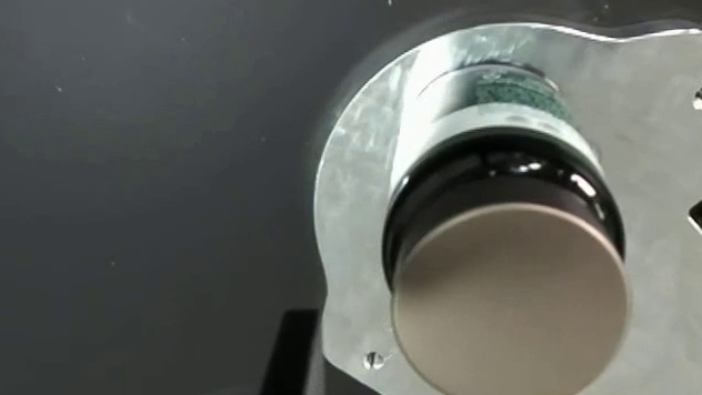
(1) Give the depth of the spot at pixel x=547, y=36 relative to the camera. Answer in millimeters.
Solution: Estimated at 272 mm.
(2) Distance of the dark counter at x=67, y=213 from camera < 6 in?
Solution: No.
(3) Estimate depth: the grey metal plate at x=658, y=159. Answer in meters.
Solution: 0.284 m.
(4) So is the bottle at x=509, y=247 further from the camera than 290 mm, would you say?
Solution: No.
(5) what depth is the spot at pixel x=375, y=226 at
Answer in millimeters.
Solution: Estimated at 307 mm.
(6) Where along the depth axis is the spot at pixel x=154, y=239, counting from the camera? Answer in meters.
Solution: Approximately 0.340 m.
